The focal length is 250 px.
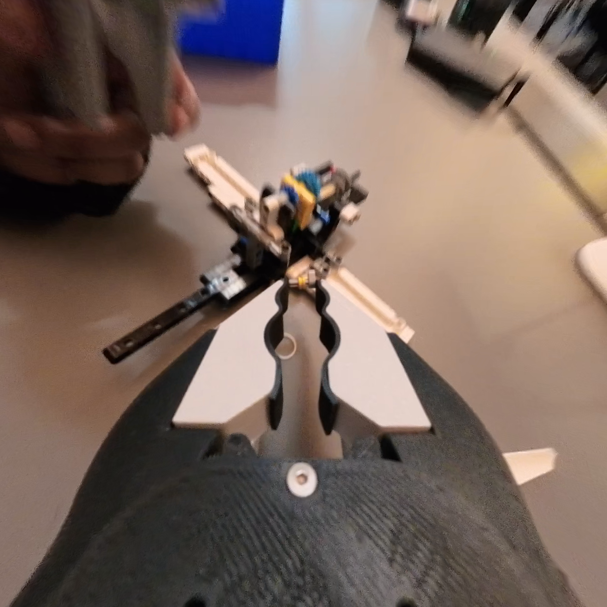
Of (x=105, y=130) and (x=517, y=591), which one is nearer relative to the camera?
(x=517, y=591)

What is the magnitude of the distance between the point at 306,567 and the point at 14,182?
0.808 feet

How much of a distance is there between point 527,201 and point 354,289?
23.9 cm

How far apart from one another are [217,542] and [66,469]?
149 mm

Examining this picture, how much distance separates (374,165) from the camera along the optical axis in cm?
26.0

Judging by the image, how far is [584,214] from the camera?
0.281 metres

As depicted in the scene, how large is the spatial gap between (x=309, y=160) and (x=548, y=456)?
0.299m

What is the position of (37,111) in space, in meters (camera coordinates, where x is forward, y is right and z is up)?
(0.119, -0.124, 0.090)

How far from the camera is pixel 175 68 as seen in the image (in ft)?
0.357

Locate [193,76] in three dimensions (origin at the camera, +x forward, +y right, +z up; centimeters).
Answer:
(27.0, -11.7, 24.0)

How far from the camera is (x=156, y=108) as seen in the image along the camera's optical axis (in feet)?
0.352

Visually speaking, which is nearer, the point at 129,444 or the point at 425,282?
the point at 129,444

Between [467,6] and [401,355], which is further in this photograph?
[467,6]

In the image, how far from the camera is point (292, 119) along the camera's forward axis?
0.879 feet

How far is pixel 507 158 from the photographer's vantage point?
29.9cm

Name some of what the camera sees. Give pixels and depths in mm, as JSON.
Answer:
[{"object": "model", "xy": [295, 223], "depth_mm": 165}]

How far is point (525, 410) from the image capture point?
0.601 feet

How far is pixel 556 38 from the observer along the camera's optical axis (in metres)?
2.328
